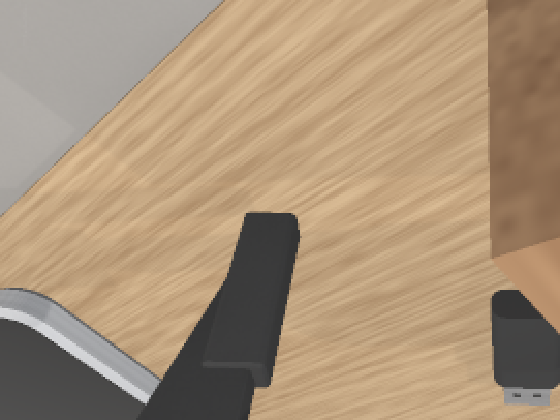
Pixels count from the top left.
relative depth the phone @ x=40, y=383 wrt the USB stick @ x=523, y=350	6 centimetres
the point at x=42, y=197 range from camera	14 centimetres
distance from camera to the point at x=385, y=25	9 centimetres
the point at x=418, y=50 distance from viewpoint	9 centimetres
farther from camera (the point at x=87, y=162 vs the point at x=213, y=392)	the point at x=87, y=162
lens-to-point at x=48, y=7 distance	10 centimetres
